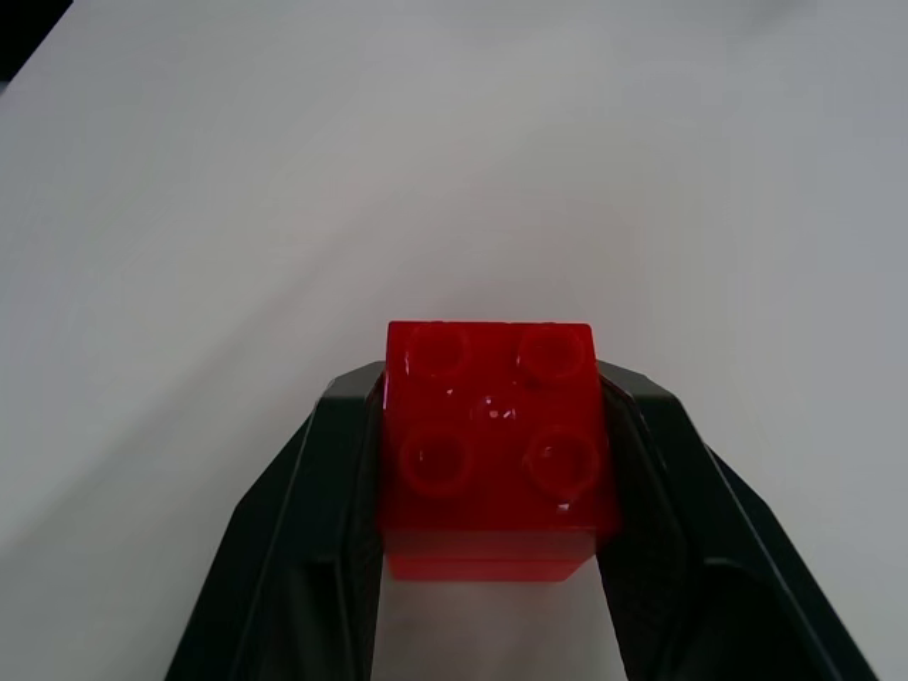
The width of the red cube at [494, 443] is 3.0 cm.
In this image, the depth of the red cube at [494, 443] is roughly 7.4 cm.
